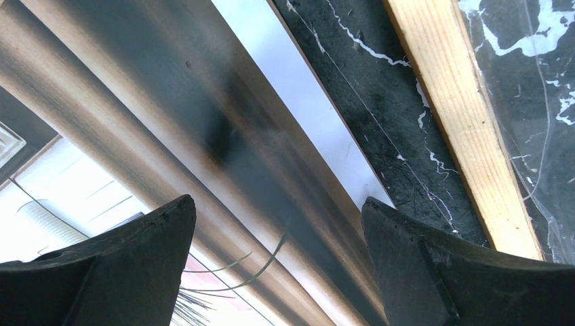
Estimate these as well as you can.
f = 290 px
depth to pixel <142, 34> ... 12 centimetres
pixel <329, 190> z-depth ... 15 centimetres
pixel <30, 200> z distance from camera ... 18 centimetres
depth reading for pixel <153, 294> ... 10 centimetres
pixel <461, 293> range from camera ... 7 centimetres
